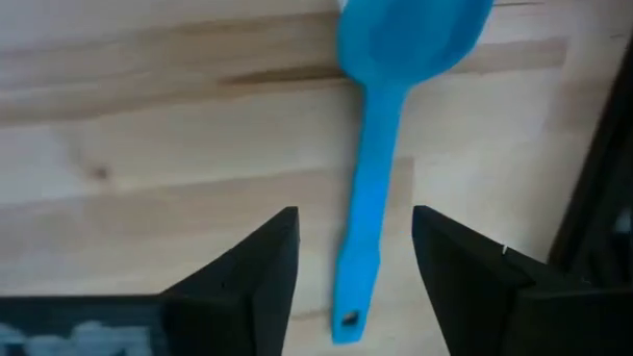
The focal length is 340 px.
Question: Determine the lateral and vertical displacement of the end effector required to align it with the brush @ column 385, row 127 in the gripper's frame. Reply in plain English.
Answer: The sideways and vertical offset from the gripper's axis to the brush @ column 385, row 127 is 0.4 in to the right and 1.0 in up.

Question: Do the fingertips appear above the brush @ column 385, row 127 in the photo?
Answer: No.

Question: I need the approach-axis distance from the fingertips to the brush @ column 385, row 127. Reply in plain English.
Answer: Along the tool axis, the brush @ column 385, row 127 sits beyond the tool tip by 1.1 in.

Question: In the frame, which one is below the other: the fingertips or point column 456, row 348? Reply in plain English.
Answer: In the frame, point column 456, row 348 is below the fingertips.

